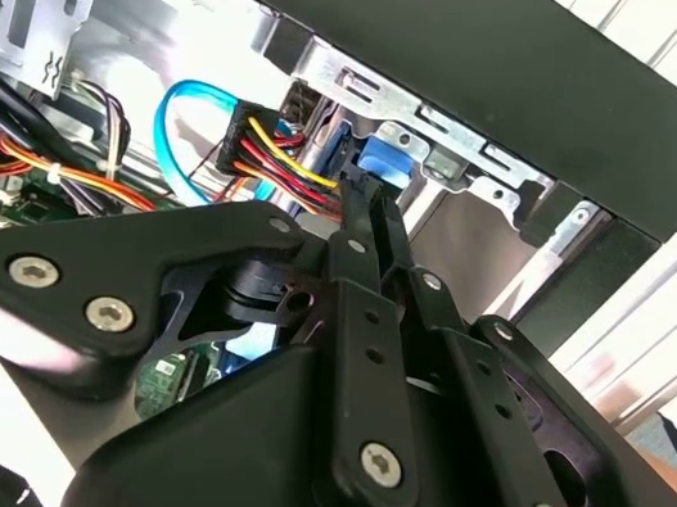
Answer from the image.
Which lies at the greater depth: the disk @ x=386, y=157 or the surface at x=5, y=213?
the surface at x=5, y=213

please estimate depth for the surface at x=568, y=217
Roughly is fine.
158 millimeters

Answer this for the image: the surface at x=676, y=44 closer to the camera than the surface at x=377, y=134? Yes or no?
no

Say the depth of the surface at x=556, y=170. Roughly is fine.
143 millimeters

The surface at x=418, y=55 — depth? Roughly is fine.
129 millimeters

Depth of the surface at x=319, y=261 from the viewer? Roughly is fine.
117 millimeters

